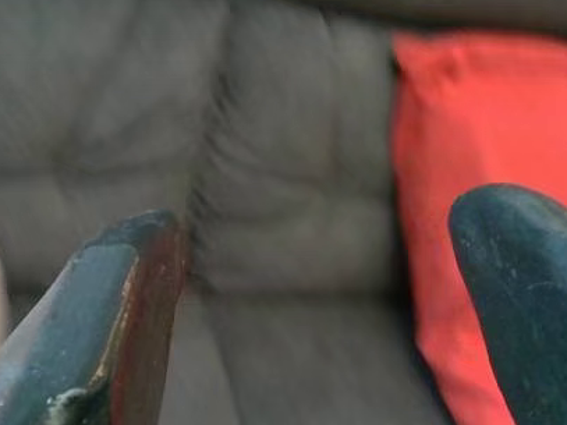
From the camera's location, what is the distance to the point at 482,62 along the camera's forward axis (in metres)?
0.616

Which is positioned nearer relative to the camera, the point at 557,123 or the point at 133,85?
the point at 133,85

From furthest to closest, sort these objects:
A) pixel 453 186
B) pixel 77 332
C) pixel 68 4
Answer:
pixel 453 186, pixel 68 4, pixel 77 332

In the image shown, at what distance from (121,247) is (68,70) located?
0.474m

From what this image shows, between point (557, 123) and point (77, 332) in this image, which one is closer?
point (77, 332)

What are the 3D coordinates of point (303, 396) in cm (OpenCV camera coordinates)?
(1.8, 18.0, 55.0)

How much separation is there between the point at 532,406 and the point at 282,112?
536 mm

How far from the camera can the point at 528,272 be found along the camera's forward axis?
77 millimetres

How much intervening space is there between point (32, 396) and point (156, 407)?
0.023 m

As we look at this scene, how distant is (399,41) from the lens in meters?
0.604

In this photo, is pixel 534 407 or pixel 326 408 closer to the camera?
pixel 534 407

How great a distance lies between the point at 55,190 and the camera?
51.8cm

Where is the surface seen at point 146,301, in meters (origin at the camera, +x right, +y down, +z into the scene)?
(-0.018, 0.011, 0.070)

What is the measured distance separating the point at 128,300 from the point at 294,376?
0.529 meters

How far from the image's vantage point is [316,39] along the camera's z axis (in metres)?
0.585

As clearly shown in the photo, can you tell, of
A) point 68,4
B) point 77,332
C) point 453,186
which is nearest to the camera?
point 77,332

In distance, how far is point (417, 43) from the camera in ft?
1.980

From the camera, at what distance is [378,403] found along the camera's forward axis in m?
0.560

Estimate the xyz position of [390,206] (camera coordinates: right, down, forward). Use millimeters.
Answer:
(122, -7, 665)

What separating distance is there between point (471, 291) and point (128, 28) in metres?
0.490

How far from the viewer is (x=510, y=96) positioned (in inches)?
24.22

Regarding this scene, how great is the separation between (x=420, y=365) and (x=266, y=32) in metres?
0.385

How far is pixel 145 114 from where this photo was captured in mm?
541
